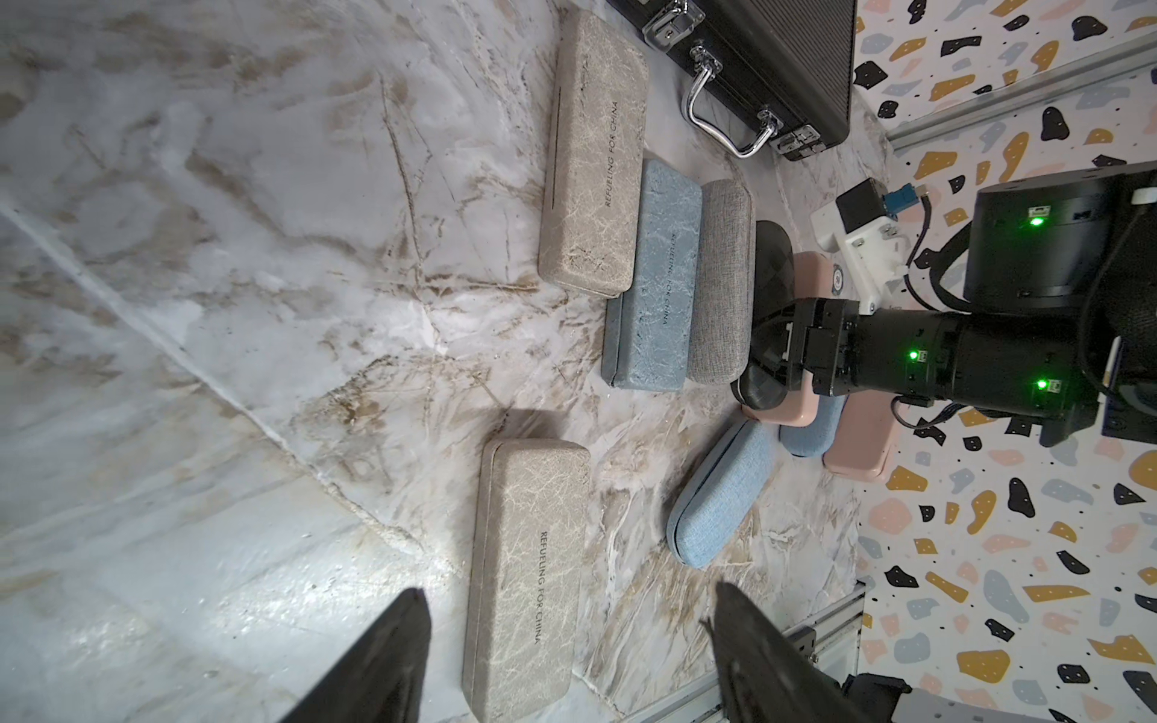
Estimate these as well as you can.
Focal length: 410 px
Query: How long do you think the light blue case @ 721,493 is?
(A) 0.301 m (B) 0.593 m (C) 0.152 m
Result: (C)
Query: gripper aperture needed for the light blue case @ 721,493?
(A) 0.064 m (B) 0.042 m
Result: (A)
Query: What's the camera's distance to the black case @ 781,46?
(A) 0.157 m (B) 0.340 m (C) 0.073 m (D) 0.034 m
Result: (B)
